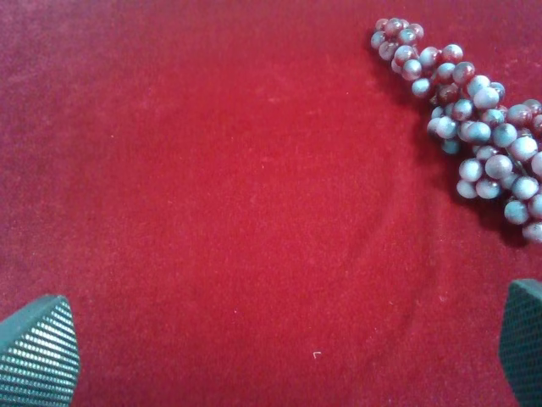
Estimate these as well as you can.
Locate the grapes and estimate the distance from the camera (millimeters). x=474, y=119, 423 mm
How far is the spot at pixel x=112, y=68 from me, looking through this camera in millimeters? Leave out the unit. 524
